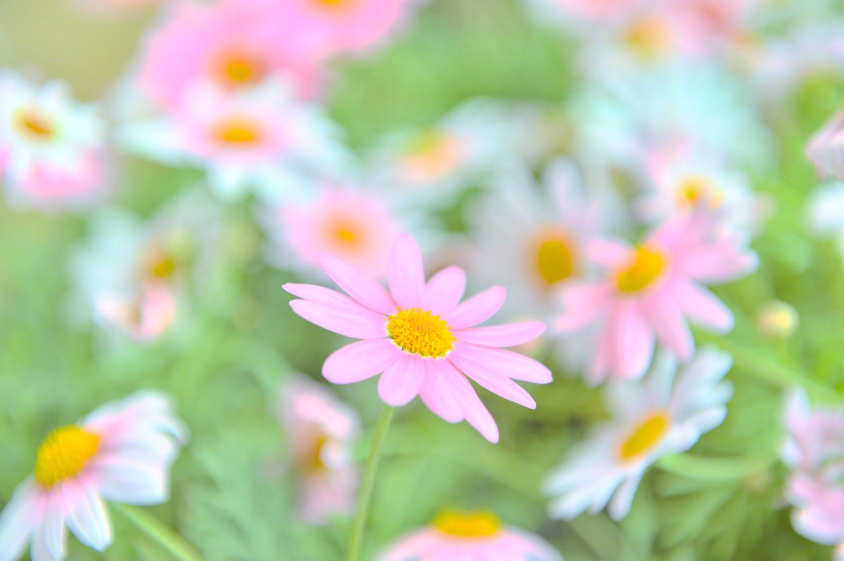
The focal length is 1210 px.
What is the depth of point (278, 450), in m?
0.302
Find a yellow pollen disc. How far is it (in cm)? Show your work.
Location: (420, 332)
Edges: (387, 320), (453, 345)
Span in pixels = √((453 − 387)² + (345 − 320)²) = 71 px
Real span ≈ 1.2 cm
Depth = focal length × real span / span in pixels = 1210 × 1.2 / 71 = 20.5 cm
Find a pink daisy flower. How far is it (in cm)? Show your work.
Location: (423, 337)
Edges: (286, 284), (544, 383)
Span in pixels = √((544 − 286)² + (383 − 284)²) = 276 px
Real span ≈ 4.8 cm
Depth = focal length × real span / span in pixels = 1210 × 4.8 / 276 = 21.0 cm
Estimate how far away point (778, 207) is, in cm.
33.1
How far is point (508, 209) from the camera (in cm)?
34.0
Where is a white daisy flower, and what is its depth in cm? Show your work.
Location: (641, 434)
Edges: (550, 514), (727, 354)
Span in pixels = √((727 − 550)² + (514 − 354)²) = 239 px
Real span ≈ 5.1 cm
Depth = focal length × real span / span in pixels = 1210 × 5.1 / 239 = 25.8 cm
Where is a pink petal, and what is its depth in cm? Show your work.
Location: (506, 363)
Edges: (455, 346), (551, 378)
Span in pixels = √((551 − 455)² + (378 − 346)²) = 101 px
Real span ≈ 1.8 cm
Depth = focal length × real span / span in pixels = 1210 × 1.8 / 101 = 21.6 cm
